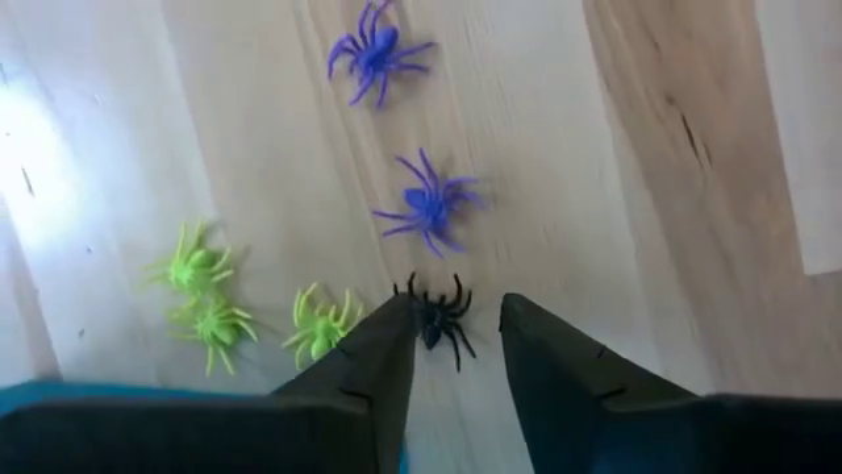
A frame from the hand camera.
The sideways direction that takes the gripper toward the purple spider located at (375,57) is left.
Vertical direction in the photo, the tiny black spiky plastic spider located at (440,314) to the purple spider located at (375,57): up.
